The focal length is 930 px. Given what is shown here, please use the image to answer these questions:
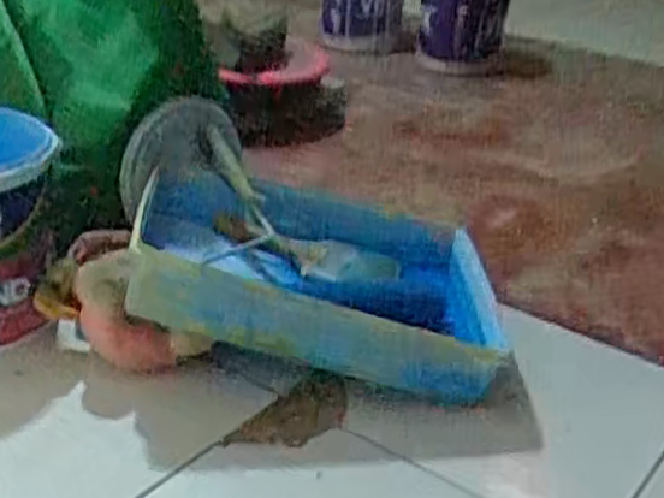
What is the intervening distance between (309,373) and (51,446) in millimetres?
232

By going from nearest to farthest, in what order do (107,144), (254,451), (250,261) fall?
1. (254,451)
2. (250,261)
3. (107,144)

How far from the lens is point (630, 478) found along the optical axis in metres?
0.861

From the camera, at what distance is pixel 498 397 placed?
34.06 inches

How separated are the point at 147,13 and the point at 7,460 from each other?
480 mm

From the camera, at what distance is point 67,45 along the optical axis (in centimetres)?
107.2

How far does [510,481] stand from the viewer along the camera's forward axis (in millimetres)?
798

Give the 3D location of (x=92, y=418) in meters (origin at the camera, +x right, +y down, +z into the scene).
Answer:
(-0.210, 0.148, 0.805)

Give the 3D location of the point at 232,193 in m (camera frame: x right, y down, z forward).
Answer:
(-0.108, -0.061, 1.011)

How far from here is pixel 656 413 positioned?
0.903 m

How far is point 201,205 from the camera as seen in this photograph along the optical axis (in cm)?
100.8

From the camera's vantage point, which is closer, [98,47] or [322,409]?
[322,409]

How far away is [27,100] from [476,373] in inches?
26.87

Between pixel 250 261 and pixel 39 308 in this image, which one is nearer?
pixel 39 308

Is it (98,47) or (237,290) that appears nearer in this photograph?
(237,290)

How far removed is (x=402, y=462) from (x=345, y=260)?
276 millimetres

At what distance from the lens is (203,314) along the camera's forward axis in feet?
2.664

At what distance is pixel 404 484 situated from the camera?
0.762 meters

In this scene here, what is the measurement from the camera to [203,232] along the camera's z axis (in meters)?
1.034

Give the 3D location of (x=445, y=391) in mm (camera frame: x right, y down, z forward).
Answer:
(104, 131, 857)

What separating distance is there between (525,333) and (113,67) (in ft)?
1.805

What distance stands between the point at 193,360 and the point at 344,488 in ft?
0.617

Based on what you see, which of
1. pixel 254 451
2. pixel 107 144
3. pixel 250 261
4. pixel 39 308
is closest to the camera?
pixel 254 451
